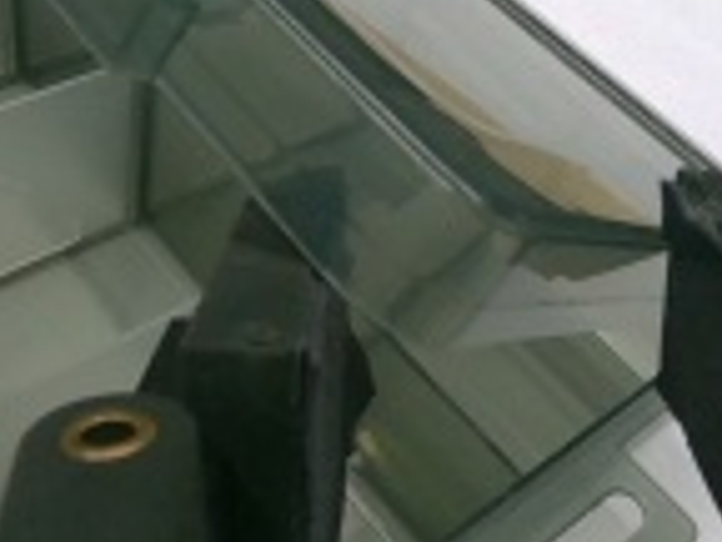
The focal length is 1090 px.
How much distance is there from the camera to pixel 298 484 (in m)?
0.071

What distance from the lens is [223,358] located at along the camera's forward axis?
7.1cm

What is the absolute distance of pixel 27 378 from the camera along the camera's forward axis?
194 millimetres

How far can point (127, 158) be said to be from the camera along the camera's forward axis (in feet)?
0.665

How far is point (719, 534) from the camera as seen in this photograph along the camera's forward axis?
0.199 meters

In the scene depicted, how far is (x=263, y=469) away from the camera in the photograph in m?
0.071

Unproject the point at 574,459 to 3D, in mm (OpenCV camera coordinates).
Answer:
(30, 26, 155)

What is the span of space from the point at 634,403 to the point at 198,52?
0.326ft

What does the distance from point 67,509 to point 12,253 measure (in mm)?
148

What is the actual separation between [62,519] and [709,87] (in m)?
0.257

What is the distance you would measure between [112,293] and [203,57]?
125 mm

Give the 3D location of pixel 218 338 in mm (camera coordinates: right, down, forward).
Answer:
(-9, 4, 73)

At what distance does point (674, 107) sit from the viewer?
277 millimetres

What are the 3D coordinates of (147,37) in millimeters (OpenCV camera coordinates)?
(-18, -20, 93)

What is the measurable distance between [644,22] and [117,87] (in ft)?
0.556

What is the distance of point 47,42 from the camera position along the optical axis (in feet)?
0.738

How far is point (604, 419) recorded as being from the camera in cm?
16.1
